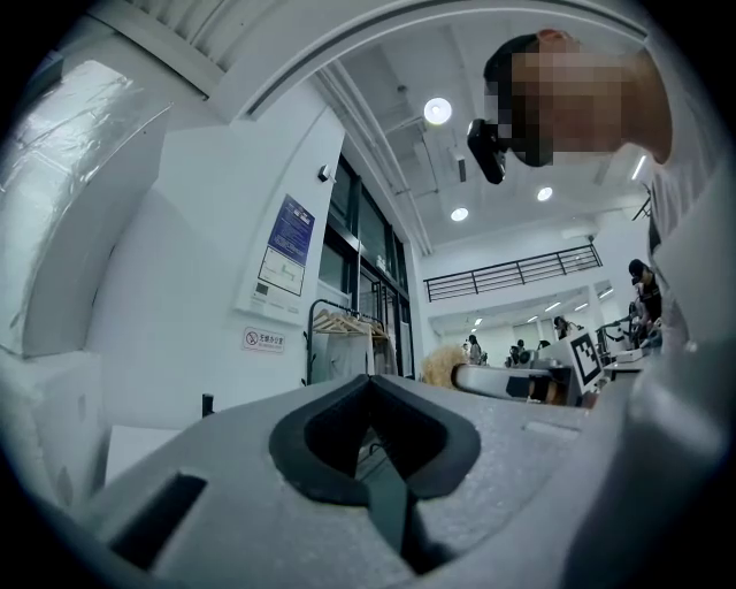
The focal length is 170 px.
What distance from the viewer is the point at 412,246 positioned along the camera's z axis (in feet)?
17.710

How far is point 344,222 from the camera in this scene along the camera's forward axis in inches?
103.80

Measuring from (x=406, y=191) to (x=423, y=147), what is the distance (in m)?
1.083

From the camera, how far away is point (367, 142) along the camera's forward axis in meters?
2.679

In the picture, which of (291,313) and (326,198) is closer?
(291,313)

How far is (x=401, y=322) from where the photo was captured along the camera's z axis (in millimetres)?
3972

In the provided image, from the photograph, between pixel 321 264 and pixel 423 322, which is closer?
pixel 321 264

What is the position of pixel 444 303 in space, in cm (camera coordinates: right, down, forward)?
(243.0, 39.0, 527.7)

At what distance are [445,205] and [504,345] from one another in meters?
5.218

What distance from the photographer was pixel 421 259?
238.71 inches

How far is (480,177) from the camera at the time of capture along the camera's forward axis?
3.650 meters

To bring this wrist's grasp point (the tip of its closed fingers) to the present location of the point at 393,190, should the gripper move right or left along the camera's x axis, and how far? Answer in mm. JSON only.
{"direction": "right", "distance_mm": 608}

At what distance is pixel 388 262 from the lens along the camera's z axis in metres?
4.103

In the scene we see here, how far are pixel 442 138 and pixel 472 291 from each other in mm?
4266

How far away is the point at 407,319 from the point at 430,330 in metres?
1.454

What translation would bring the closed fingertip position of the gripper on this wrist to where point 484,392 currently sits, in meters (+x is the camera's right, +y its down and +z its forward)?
(0.099, 0.041, 0.020)

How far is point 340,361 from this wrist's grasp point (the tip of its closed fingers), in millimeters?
1324

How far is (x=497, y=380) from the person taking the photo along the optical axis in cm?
12.8

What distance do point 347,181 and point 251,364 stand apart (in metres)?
3.375

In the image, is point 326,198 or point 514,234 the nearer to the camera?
point 326,198

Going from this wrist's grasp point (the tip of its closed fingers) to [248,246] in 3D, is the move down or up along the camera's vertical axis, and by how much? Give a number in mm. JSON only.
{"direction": "up", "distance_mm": 292}

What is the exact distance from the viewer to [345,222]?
2662 millimetres

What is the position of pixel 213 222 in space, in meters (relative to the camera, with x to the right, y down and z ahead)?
(-0.747, -0.331, 0.645)

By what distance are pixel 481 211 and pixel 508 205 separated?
0.954m

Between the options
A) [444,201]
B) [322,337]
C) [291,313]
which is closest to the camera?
[291,313]

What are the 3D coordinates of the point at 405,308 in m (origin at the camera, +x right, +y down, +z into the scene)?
(0.956, 0.462, 4.401)

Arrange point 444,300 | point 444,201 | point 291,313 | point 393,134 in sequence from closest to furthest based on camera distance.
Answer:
point 291,313, point 393,134, point 444,201, point 444,300
